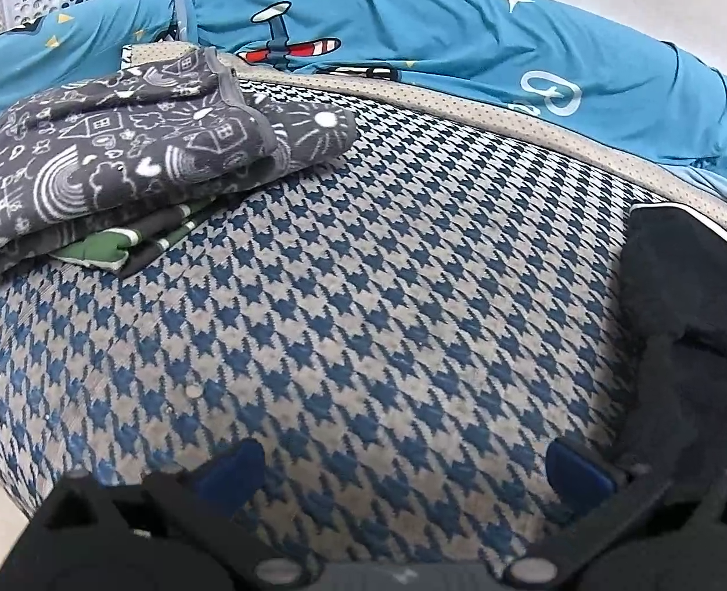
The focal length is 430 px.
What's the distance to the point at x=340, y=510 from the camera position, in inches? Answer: 6.4 inches
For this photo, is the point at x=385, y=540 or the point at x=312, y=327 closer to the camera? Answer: the point at x=385, y=540
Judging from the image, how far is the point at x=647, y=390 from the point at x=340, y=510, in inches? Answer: 6.7 inches
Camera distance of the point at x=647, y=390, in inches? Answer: 7.6 inches
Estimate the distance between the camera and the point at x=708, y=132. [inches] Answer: 14.2 inches
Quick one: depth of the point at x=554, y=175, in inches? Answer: 15.3 inches
